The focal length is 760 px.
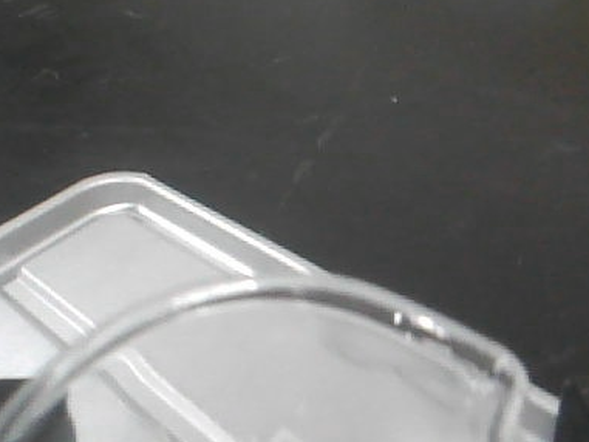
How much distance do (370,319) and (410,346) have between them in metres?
0.014

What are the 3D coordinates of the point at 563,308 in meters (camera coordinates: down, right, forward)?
(0.023, 0.072, 0.203)

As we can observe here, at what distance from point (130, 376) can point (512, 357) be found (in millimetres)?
93

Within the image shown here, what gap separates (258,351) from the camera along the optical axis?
0.632ft

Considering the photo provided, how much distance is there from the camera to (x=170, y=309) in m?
0.204

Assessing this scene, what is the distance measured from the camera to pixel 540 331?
0.197m

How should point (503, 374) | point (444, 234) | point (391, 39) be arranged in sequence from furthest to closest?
point (391, 39), point (444, 234), point (503, 374)

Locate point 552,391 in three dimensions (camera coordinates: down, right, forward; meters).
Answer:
(0.040, 0.060, 0.177)

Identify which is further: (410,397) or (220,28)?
(220,28)

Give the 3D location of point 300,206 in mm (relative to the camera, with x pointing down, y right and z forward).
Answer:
(-5, 2, 251)

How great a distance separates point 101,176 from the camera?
0.858ft

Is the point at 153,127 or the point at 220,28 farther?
the point at 220,28

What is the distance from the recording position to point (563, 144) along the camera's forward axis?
0.876 ft

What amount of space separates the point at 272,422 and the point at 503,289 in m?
0.078

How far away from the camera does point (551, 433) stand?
16.3 centimetres

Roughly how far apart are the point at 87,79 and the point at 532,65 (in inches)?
7.61

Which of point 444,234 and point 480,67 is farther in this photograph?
point 480,67

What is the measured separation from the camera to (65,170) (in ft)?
0.928

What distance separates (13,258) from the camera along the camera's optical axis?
0.771 ft

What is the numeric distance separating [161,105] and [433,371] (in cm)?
17.8

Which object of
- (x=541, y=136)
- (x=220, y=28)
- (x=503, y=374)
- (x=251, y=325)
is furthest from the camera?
(x=220, y=28)

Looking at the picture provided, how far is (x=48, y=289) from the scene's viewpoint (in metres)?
0.219

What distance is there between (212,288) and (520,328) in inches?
3.25
